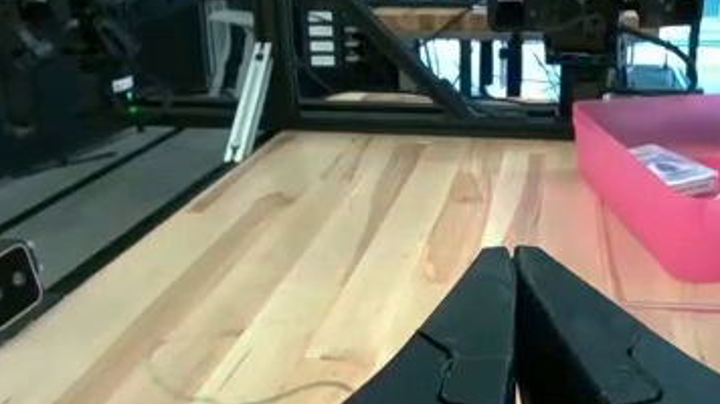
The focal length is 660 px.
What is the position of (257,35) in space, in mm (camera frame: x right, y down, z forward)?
(-115, -193, 780)

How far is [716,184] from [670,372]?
1.874ft

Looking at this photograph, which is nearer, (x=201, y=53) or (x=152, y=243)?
(x=152, y=243)

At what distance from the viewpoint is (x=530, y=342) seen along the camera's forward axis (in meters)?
0.086

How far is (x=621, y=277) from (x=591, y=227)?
8.0 centimetres

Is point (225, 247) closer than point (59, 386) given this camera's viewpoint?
No

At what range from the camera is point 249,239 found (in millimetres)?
551

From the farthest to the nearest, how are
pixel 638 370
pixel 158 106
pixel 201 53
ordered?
pixel 201 53 → pixel 158 106 → pixel 638 370

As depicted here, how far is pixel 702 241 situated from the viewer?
41.0 centimetres

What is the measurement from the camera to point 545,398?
81mm

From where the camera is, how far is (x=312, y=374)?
0.384m

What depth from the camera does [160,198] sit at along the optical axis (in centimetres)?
65.6

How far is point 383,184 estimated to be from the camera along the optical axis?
63.7 centimetres

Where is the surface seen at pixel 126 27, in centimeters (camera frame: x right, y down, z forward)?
(-28.5, -21.8, 86.1)

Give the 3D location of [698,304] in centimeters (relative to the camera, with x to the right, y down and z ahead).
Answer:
(22.0, 6.7, 40.6)

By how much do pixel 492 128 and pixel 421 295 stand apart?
35.0cm

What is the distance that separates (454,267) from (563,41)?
0.323 m

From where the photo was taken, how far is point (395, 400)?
0.061 meters

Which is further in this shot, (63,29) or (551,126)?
(63,29)

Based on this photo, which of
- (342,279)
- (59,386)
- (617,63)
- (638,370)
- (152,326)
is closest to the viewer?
(638,370)

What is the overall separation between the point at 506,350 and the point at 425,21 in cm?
175.0

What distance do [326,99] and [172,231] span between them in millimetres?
351

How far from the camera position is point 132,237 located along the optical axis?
0.572m
